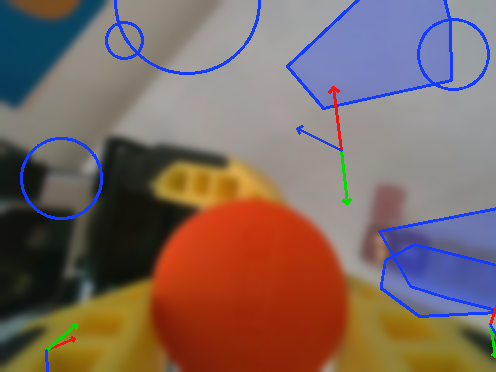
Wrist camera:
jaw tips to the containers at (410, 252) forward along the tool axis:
158mm
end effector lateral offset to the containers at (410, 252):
Right: 150mm
